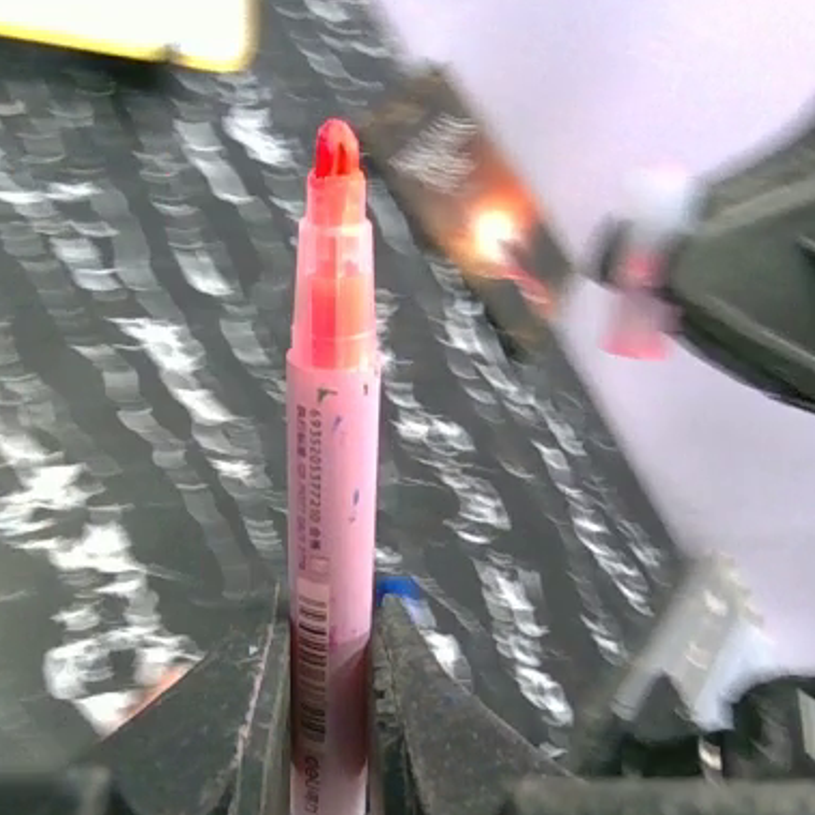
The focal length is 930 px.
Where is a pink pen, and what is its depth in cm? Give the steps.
Position in the image: (330, 388)
Edge pixels: (289, 488), (375, 488)
Apparent size = 375 - 289 = 86 px
True size ≈ 1.0 cm
Depth = focal length × true size / apparent size = 930 × 1.0 / 86 = 10.8 cm
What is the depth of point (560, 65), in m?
0.72
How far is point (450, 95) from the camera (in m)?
0.73
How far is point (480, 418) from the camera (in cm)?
62.8
